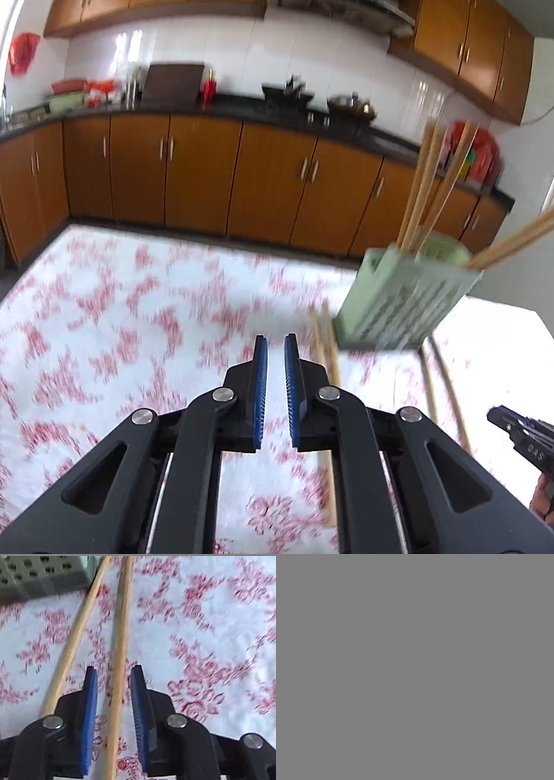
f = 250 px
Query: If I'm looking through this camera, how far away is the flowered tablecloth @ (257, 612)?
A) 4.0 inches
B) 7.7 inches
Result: B)
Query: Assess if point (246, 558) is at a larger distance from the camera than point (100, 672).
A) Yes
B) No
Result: A)
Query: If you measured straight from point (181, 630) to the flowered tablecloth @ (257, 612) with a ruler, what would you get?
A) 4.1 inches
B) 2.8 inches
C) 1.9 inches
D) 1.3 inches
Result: B)
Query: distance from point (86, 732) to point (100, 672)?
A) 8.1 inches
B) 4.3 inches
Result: B)
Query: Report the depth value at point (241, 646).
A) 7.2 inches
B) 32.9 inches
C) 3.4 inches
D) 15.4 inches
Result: A)
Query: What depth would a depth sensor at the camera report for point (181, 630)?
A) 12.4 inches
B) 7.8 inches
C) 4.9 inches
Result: B)
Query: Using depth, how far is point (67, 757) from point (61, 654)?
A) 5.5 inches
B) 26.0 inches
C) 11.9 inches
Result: A)
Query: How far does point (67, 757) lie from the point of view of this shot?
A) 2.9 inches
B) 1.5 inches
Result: A)
